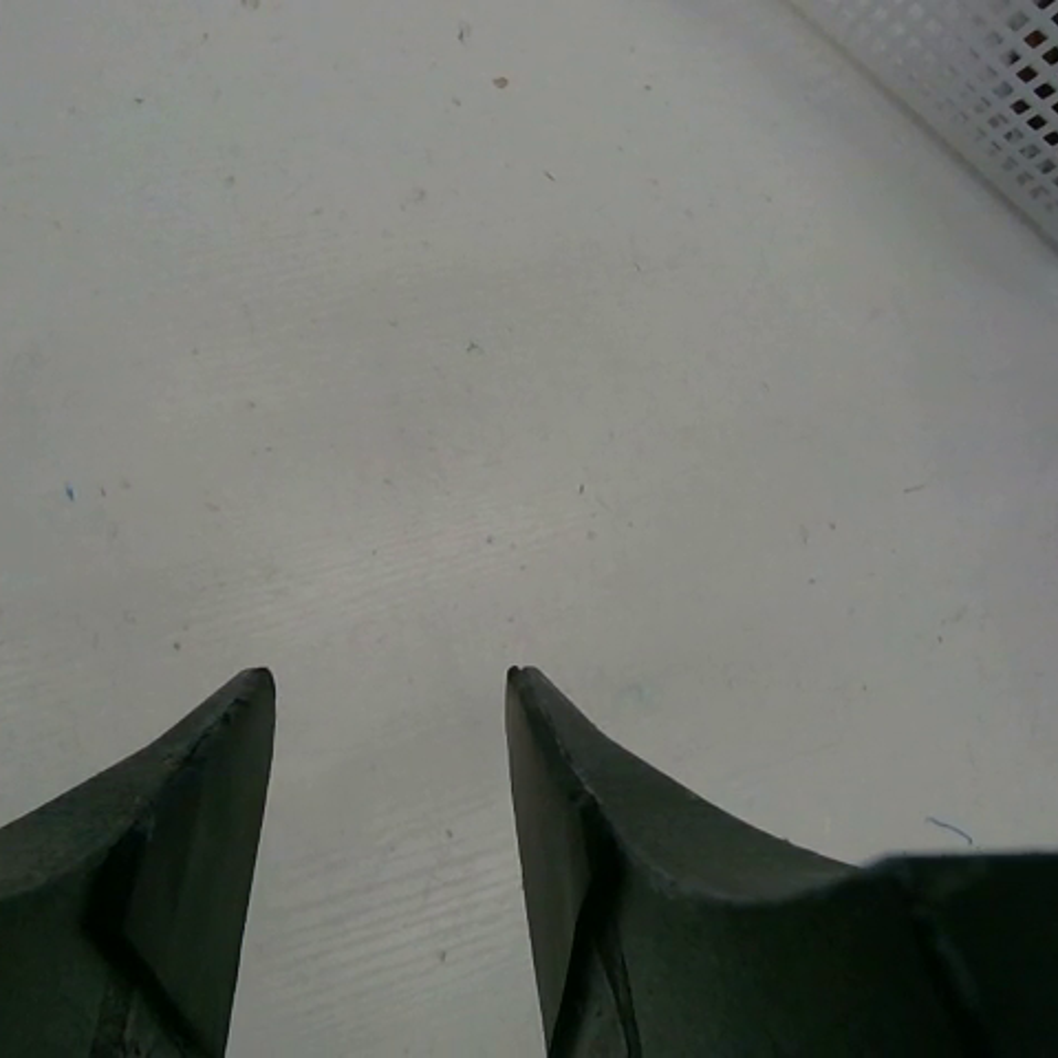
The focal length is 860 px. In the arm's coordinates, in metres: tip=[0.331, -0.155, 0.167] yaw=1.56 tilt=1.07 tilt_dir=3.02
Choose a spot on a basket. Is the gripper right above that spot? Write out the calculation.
Basket: pixel (1021, 82)
Spot straight below the gripper: (311, 703)
Error right in the picture ≈ 0.293 m
Error up in the picture ≈ 0.267 m
Picture right, in the arm's axes = (cos(yaw), sin(yaw)) = (cos(1.56), sin(1.56)) = (0.011, 1.000)
Picture up, in the arm's axes = (-sin(yaw), cos(yaw)) = (-1.000, 0.011)
Move = error right × picture right + error up × picture up = 0.293 × (0.011, 1.000) + 0.267 × (-1.000, 0.011) = (-0.264, 0.296) m
Target = tip + move = (0.331, -0.155) + (-0.264, 0.296) = (0.067, 0.141) m
Length of the move = √((-0.264)² + 0.296²) = 0.397 m
Lined up (within 0.02 m)? 0.397 ≥ 0.02, so no
